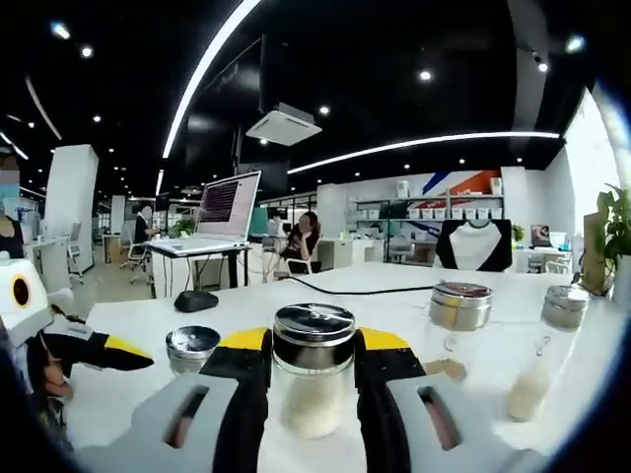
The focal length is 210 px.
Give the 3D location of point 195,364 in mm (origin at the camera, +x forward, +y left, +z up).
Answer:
(98, 75, -81)

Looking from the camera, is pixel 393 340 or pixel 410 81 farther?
pixel 410 81

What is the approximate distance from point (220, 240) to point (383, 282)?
0.550 meters

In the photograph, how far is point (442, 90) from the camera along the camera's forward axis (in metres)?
1.954

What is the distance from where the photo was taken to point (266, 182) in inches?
73.99

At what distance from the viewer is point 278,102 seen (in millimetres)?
2456

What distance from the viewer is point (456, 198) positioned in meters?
3.920

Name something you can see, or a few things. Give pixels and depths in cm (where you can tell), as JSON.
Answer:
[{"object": "white table", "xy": [395, 296]}, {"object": "low jar", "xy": [191, 348], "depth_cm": 10.4}, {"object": "glass seasoning bottle", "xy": [313, 384]}, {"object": "mouse", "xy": [195, 302], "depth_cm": 35.1}, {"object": "laptop", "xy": [222, 212], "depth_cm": 70.2}, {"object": "black cable", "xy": [347, 293]}]

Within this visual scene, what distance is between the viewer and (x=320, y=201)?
559.5 centimetres

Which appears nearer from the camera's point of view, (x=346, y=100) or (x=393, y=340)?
(x=393, y=340)

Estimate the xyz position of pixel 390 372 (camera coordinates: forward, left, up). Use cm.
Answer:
(6.0, -2.8, -5.0)

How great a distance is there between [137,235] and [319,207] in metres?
4.386

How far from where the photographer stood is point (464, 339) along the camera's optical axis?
104 millimetres

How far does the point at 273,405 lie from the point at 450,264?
3.537 feet

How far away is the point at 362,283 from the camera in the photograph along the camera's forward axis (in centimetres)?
64.0

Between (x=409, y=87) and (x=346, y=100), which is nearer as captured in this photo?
(x=409, y=87)

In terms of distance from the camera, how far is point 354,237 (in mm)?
3858

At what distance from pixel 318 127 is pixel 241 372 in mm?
3307
